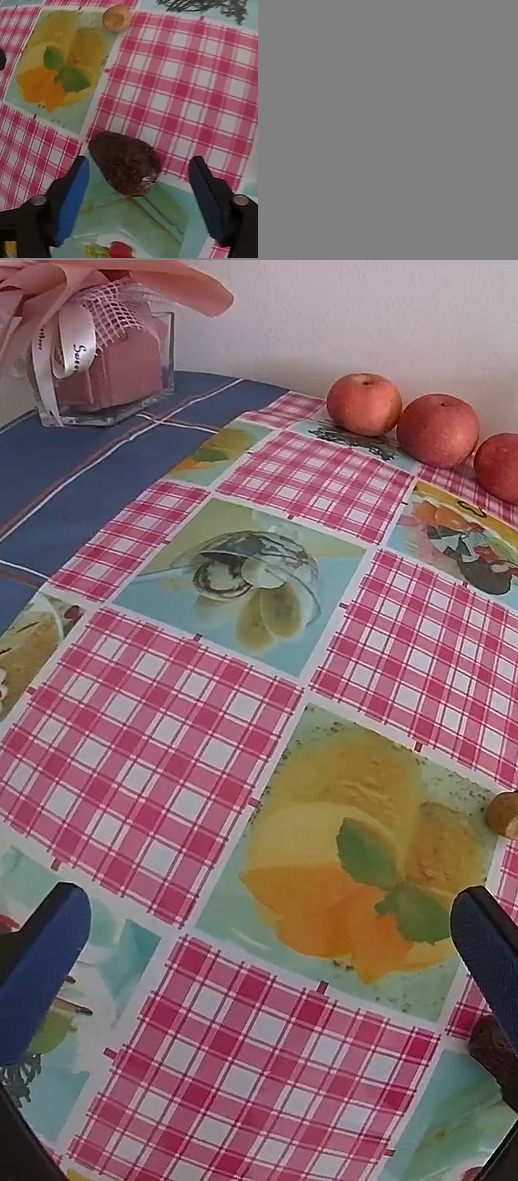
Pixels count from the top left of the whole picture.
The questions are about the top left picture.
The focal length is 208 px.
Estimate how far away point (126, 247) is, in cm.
13.3
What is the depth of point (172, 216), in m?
0.132
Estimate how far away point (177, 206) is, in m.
0.133
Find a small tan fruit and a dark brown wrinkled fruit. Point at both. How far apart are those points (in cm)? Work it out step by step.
Small tan fruit: at (117, 17), depth ~ 15.4 cm
Dark brown wrinkled fruit: at (126, 167), depth ~ 11.8 cm
Gap across the image ~ 10.7 cm
Depth gap = 15.4 - 11.8 = 3.6 cm
Straight-line distance = sqrt(gap across the image**2 + depth gap**2) = sqrt(10.7**2 + 3.6**2) = 11.3 cm
